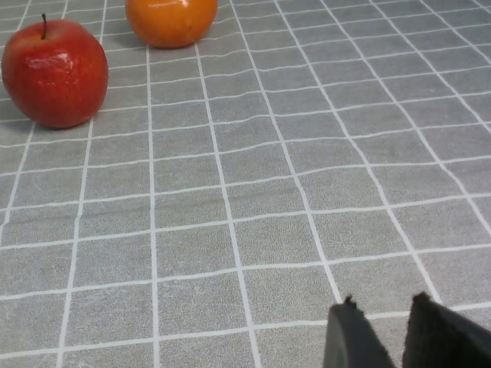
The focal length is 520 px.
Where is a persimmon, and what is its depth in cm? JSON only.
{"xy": [169, 22], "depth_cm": 47.2}
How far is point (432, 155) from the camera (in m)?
0.346
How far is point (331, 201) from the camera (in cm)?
32.3
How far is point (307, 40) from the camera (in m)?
0.493
